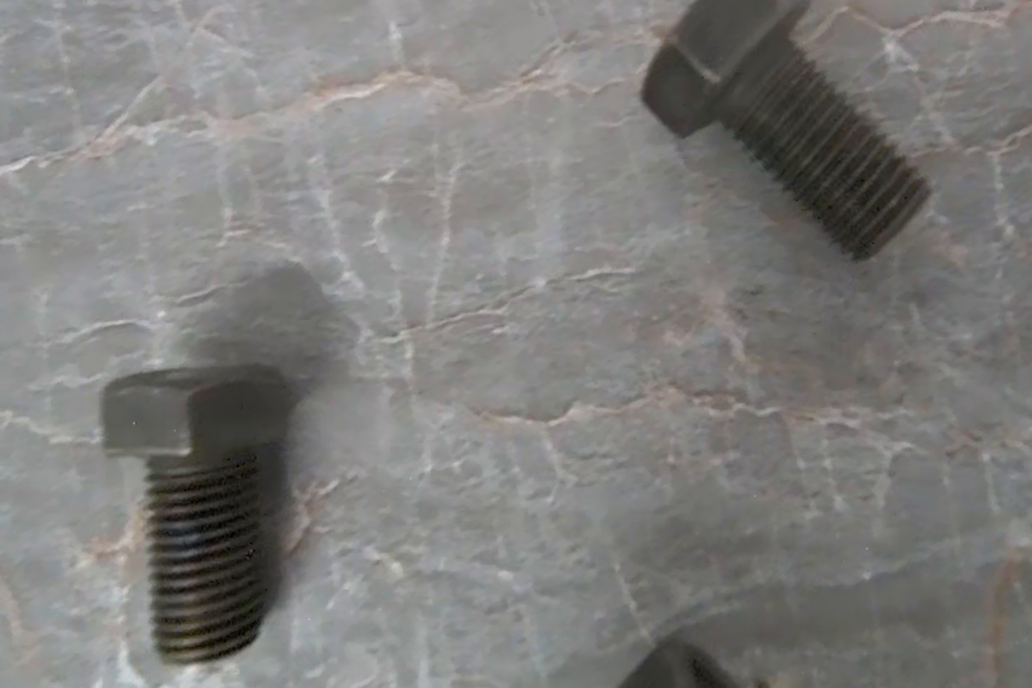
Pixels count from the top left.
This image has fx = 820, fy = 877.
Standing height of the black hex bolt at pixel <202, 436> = 24 millimeters
